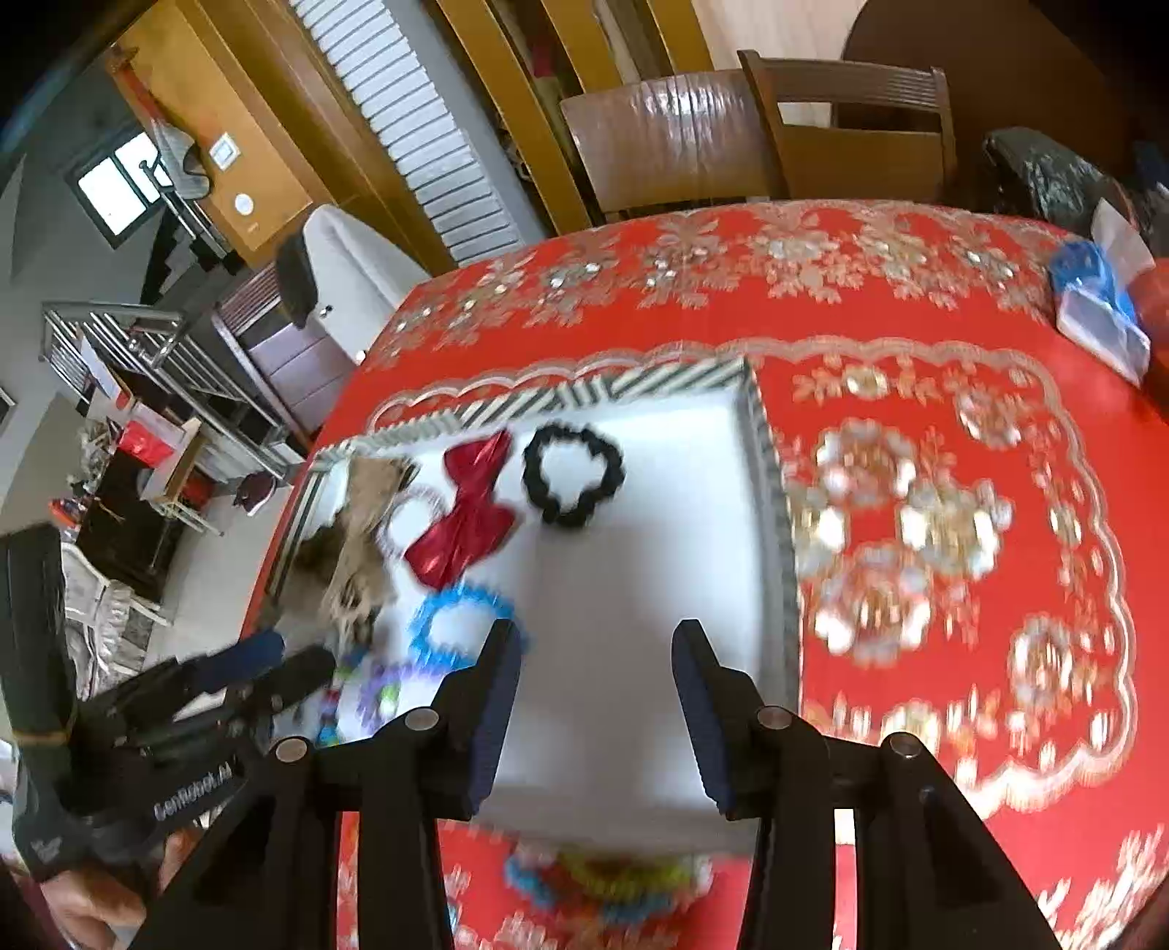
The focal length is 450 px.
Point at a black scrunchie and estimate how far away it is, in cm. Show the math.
Location: (549, 433)
Endpoints: (542, 516), (595, 432)
Size in pixels = sqrt((595 - 542)^2 + (516 - 432)^2) = 99 px
True size: about 5.8 cm
Depth = focal length * true size / size in pixels = 450 * 5.8 / 99 = 26.4 cm
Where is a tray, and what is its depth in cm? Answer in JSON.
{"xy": [598, 766], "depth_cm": 17.7}
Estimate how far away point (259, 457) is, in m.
1.788
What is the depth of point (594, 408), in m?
0.260
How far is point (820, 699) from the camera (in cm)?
16.2
